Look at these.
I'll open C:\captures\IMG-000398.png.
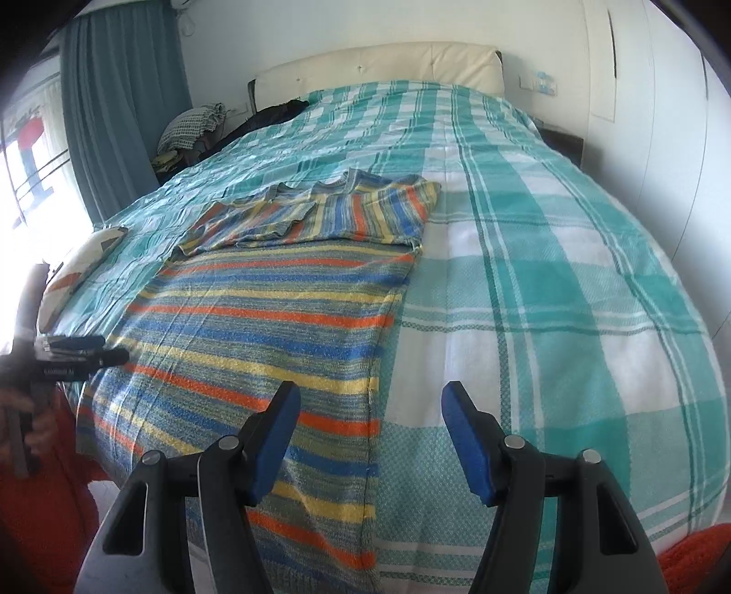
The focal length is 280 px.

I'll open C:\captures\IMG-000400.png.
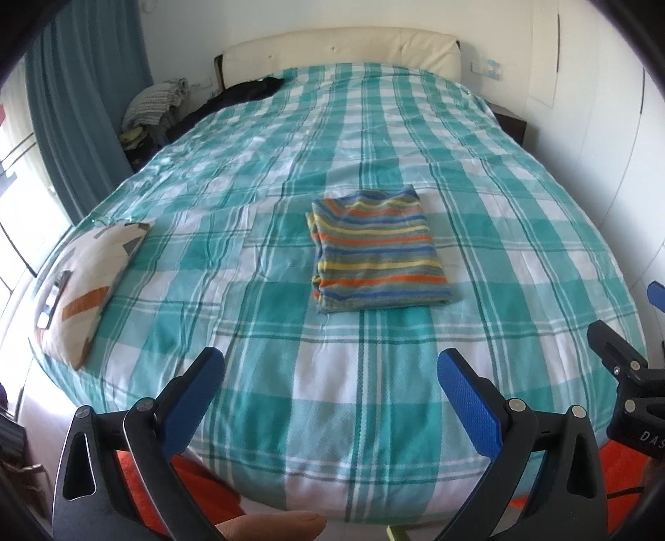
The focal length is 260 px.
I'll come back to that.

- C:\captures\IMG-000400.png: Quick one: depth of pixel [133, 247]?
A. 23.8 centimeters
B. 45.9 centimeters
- B
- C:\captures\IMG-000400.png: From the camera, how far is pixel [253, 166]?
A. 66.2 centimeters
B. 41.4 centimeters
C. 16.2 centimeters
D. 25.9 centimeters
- A
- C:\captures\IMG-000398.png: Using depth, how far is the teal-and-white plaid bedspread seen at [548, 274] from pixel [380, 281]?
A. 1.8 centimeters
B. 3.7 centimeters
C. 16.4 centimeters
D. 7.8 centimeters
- C
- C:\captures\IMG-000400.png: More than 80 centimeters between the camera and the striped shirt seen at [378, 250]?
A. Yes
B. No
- B
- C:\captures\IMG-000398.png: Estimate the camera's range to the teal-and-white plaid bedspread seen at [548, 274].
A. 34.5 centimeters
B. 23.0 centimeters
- B
